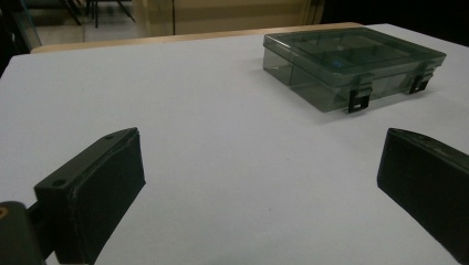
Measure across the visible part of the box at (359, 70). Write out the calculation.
Real size ≈ 20.9 cm
Edges: (266, 70), (434, 70)
Size in the image = 434 − 266 = 168 px
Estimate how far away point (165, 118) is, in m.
0.234
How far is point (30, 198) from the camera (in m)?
0.152
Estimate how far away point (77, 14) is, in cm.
300.9
